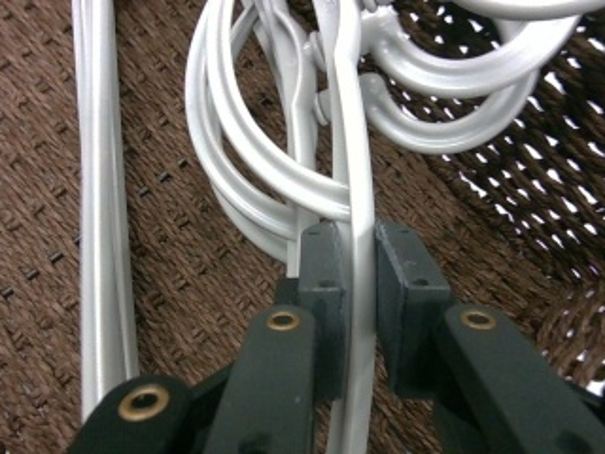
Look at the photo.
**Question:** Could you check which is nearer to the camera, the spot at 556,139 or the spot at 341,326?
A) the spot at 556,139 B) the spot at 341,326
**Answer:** B

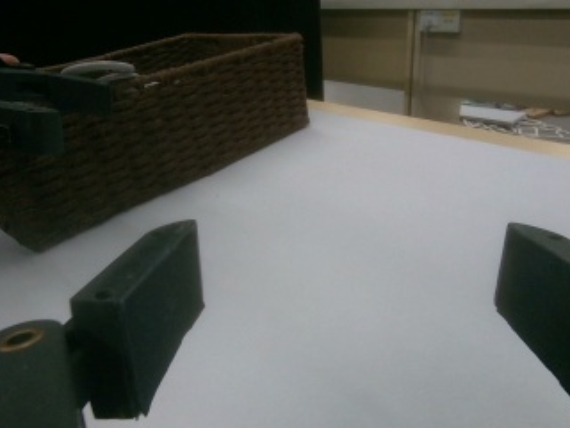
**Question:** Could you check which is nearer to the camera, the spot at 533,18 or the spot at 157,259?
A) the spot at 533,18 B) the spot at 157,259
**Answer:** B

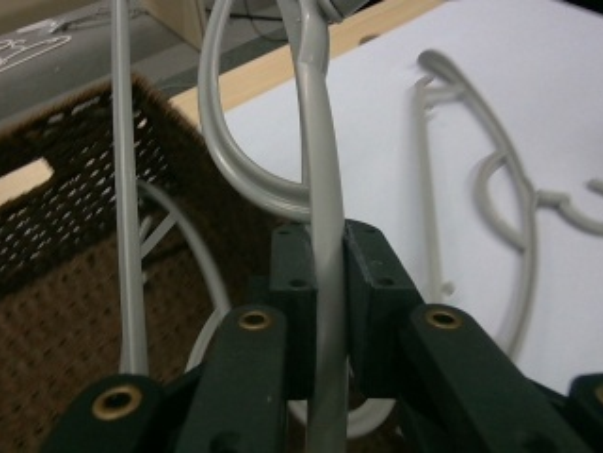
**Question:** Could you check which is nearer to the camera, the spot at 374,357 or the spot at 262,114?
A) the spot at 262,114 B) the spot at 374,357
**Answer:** B

